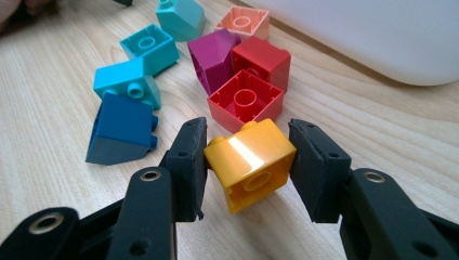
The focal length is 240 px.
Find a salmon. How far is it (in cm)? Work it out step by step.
Pixel: (243, 22)
Edge pixels: (221, 19), (268, 26)
Apparent size = sqrt((268 - 221)**2 + (26 - 19)**2) = 48 px
True size ~ 3.6 cm
Distance from the camera = focal length * true size / apparent size = 240 * 3.6 / 48 = 18.0 cm
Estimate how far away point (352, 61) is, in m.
0.17
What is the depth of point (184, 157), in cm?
7.3
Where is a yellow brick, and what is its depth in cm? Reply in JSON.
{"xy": [254, 163], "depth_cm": 8.5}
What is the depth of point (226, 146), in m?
0.09
